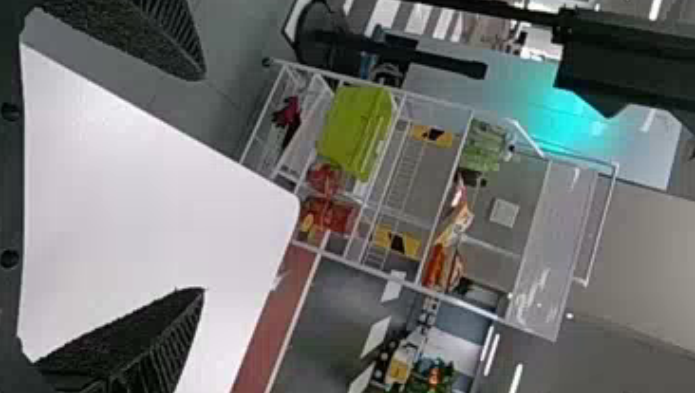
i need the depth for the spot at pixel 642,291 Looks like 186.5 centimeters.
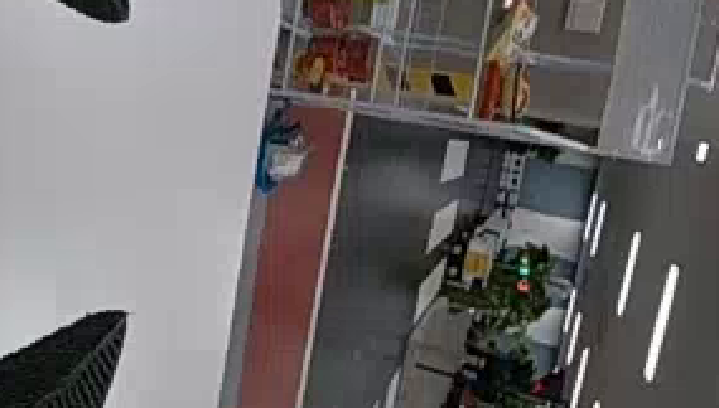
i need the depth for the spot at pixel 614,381 Looks like 770.6 centimeters.
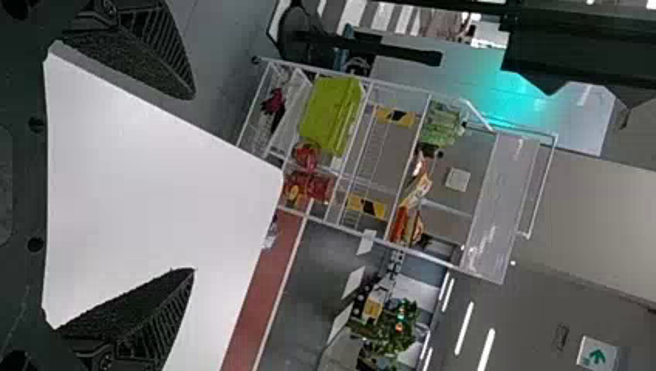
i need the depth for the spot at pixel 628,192 Looks like 183.5 centimeters.
